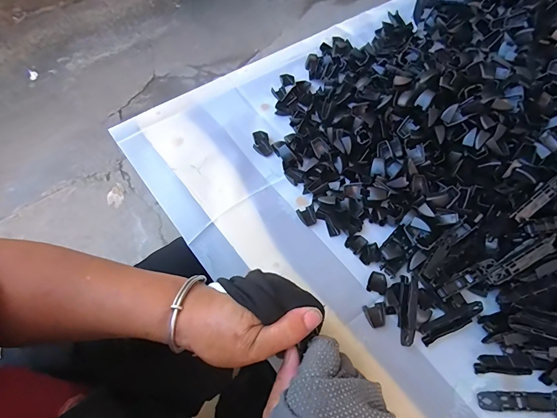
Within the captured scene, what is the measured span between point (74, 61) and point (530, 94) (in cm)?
139.3

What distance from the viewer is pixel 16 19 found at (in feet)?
4.326

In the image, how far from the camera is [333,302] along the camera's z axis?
1.136 ft

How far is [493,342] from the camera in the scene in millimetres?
303

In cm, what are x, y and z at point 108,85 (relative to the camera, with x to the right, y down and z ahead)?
(-58.3, -42.7, 124.7)

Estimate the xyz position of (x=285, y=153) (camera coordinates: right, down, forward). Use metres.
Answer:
(0.010, -0.069, 0.433)

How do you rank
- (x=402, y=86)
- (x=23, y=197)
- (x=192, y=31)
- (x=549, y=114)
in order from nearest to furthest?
(x=549, y=114), (x=402, y=86), (x=23, y=197), (x=192, y=31)

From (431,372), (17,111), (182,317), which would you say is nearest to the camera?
(182,317)

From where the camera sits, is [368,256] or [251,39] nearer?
[368,256]

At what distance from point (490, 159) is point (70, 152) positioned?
1.082 meters

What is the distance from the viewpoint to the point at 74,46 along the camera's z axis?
1.280 m

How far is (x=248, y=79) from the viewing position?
1.746ft

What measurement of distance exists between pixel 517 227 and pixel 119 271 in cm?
38.0

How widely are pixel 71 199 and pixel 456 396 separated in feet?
3.373

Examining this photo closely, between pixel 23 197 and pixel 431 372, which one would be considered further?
pixel 23 197

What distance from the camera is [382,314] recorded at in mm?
327

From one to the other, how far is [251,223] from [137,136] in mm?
210

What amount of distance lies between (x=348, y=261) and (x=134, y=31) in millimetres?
1329

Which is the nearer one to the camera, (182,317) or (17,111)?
(182,317)

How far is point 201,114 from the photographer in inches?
18.89

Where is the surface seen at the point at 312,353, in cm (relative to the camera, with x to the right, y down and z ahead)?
(2.5, 10.2, 24.2)

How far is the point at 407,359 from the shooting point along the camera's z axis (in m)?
0.308

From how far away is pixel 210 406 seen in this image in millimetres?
695
